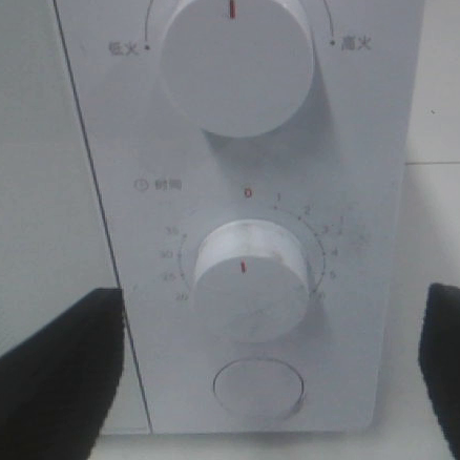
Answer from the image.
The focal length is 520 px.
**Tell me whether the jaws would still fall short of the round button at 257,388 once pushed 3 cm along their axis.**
yes

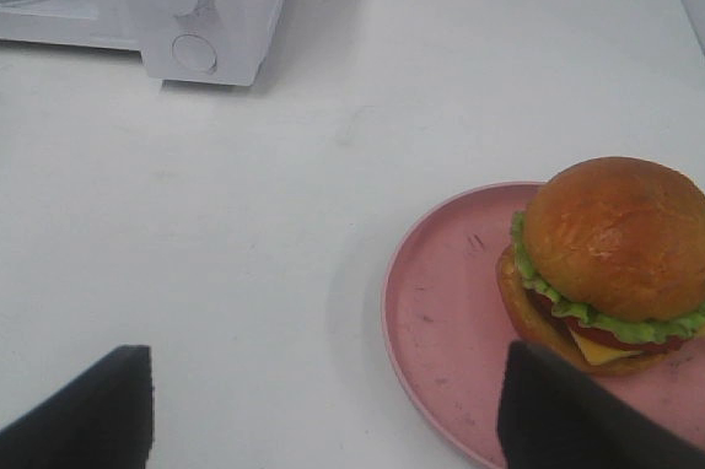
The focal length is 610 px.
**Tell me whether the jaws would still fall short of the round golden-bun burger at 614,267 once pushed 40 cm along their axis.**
no

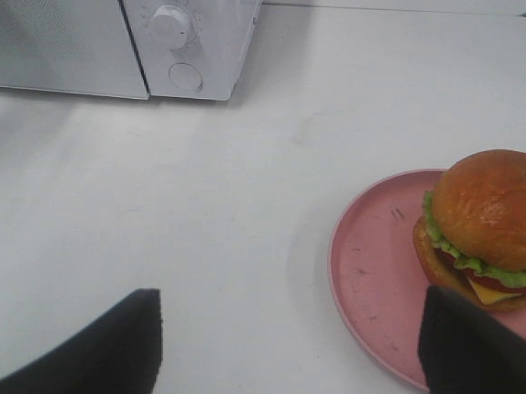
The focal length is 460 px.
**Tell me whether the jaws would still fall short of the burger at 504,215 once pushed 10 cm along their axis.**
yes

